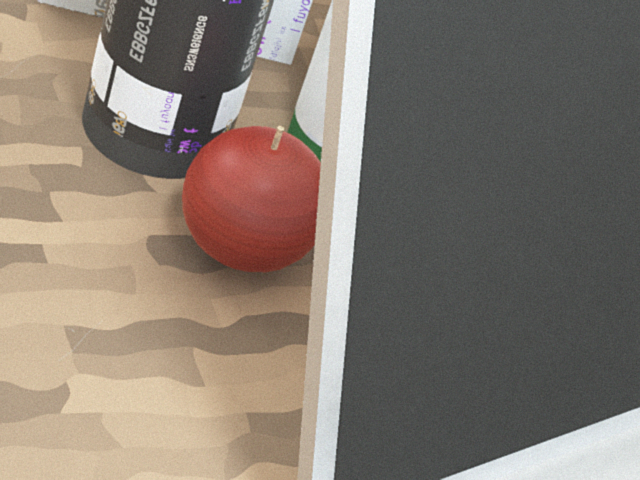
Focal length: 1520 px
- camera-to-point at (230,120) distance: 643 millimeters
- camera depth of the point at (563,57): 491 millimeters
- distance camera to the point at (308,234): 593 millimeters
